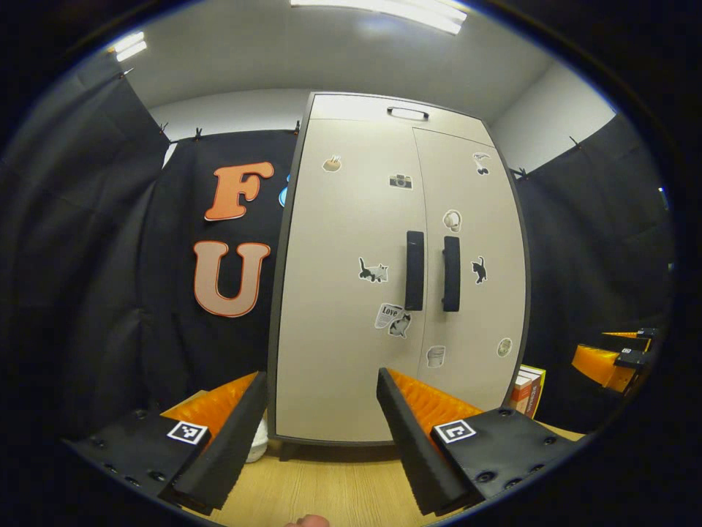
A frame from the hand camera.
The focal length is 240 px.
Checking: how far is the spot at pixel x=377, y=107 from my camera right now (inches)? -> approx. 20.1 inches
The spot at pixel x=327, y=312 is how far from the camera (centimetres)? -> approx. 38.9 centimetres
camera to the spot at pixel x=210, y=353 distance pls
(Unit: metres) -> approx. 0.747 metres
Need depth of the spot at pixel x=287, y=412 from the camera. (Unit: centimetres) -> approx. 34.5 centimetres
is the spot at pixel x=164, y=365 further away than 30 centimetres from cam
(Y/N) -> Y
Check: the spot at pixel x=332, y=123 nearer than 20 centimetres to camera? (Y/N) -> N
